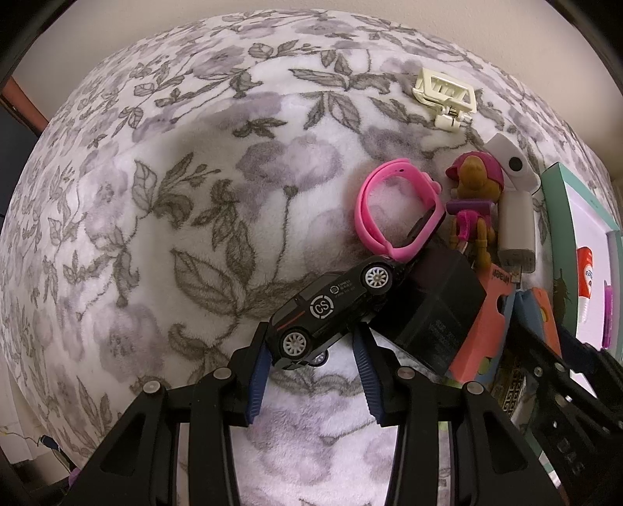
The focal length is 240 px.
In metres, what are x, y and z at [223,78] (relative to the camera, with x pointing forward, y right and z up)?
(0.163, -0.083, 0.180)

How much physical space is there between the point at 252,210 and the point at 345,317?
0.082 meters

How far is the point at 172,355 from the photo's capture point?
0.395 ft

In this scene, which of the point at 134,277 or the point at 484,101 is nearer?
the point at 134,277

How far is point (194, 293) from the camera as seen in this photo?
128mm

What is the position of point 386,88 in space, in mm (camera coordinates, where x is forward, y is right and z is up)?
(155, 65, 153)

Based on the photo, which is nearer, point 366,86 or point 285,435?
point 285,435

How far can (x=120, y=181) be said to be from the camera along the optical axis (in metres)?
0.142

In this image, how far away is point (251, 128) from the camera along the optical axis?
0.147 meters

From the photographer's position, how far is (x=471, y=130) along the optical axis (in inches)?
5.88

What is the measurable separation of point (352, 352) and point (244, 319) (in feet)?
0.199

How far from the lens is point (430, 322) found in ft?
0.295

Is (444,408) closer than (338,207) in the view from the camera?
Yes

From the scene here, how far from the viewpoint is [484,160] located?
10.6 cm

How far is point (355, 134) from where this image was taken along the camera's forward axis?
14.6 cm

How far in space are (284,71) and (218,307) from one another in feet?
0.666

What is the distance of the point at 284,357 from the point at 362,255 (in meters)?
0.069

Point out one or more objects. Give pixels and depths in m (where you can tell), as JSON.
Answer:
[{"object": "white plug adapter", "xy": [516, 230]}, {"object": "black charger block", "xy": [432, 308], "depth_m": 0.090}, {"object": "green-rimmed tray", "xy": [553, 218]}, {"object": "flowered blanket", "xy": [195, 218], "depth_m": 0.136}, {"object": "cream plastic clip", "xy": [446, 95], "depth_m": 0.128}, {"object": "black toy car", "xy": [331, 311], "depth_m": 0.099}]
